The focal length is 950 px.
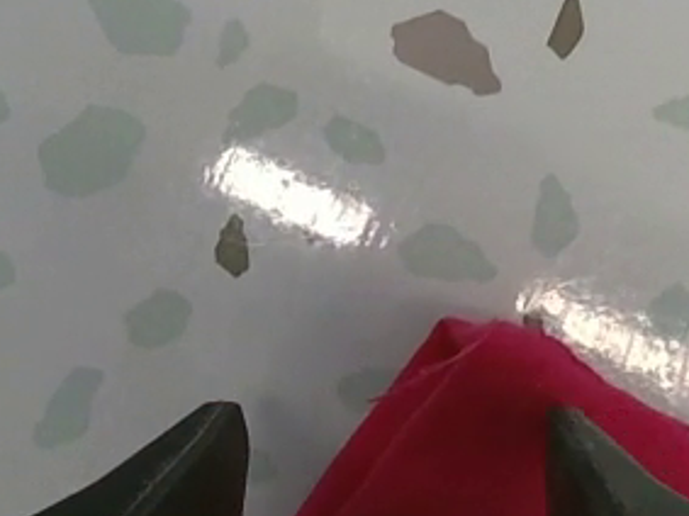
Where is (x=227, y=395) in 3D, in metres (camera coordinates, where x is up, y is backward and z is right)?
(-0.024, -0.169, -0.020)

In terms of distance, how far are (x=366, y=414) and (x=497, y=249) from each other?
37 mm

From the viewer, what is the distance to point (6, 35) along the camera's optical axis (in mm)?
173

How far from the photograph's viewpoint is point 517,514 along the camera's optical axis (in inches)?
6.16

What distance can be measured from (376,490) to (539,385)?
0.032 m

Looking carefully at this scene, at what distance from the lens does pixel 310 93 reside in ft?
0.552

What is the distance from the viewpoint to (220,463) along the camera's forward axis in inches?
5.11

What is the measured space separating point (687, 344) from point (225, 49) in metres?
0.096

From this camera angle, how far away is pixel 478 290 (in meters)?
0.165

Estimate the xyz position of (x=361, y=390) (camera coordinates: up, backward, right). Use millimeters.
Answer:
(-23, -167, 3)

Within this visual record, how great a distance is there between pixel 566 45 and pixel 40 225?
97 mm

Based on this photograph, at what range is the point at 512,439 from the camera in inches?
6.08

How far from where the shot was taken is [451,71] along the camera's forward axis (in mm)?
166

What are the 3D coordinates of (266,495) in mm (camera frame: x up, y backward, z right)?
(-42, -168, -13)

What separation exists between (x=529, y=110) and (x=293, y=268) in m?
0.050

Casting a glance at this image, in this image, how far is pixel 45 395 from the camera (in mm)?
171

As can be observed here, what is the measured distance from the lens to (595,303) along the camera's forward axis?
6.43 inches

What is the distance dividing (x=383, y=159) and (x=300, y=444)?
0.170 ft
